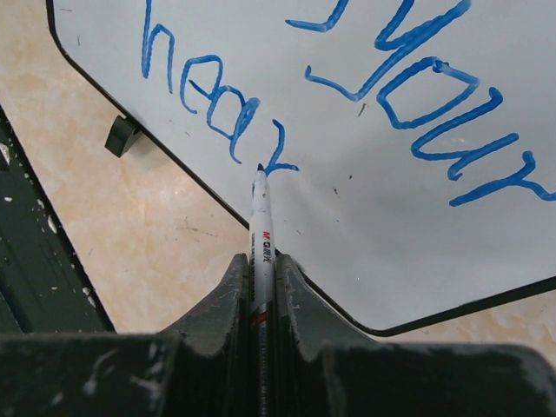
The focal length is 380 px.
1. How wide does the blue handwritten marker lettering at pixel [432, 61] measure?
~1.1 in
2. What is the distance between the whiteboard at pixel [446, 109] and the blue handwritten marker lettering at pixel [432, 61], measured point to point?
~0.7 in
3. The blue handwritten marker lettering at pixel [432, 61] is how far from the camera?
~5.1 in
